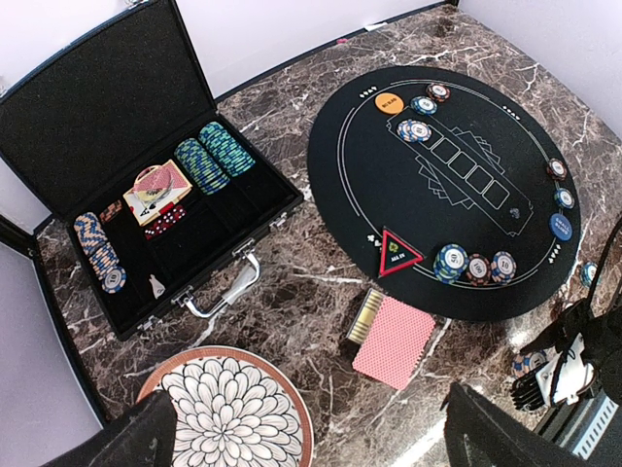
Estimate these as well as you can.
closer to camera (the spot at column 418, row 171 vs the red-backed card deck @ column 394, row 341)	The red-backed card deck @ column 394, row 341
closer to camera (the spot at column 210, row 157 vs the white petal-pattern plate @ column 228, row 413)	The white petal-pattern plate @ column 228, row 413
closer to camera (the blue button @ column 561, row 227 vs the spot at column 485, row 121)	The blue button @ column 561, row 227
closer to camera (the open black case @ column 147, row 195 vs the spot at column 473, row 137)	The open black case @ column 147, row 195
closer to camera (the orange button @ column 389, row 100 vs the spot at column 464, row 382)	The spot at column 464, row 382
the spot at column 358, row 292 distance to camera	40.3 centimetres
